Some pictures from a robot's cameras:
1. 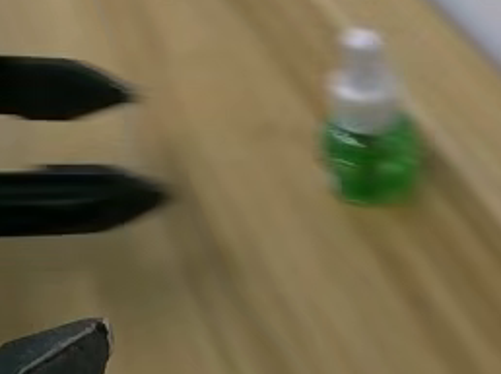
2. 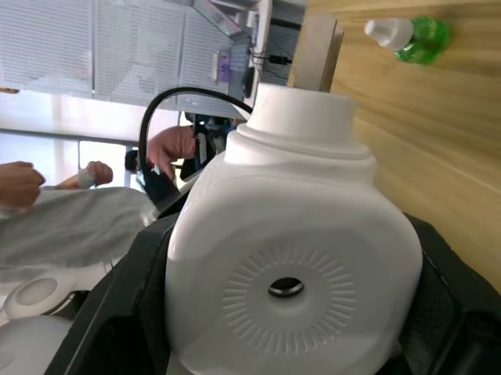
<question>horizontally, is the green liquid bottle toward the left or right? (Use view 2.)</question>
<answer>Right.</answer>
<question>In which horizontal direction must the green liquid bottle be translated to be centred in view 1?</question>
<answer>Left.</answer>
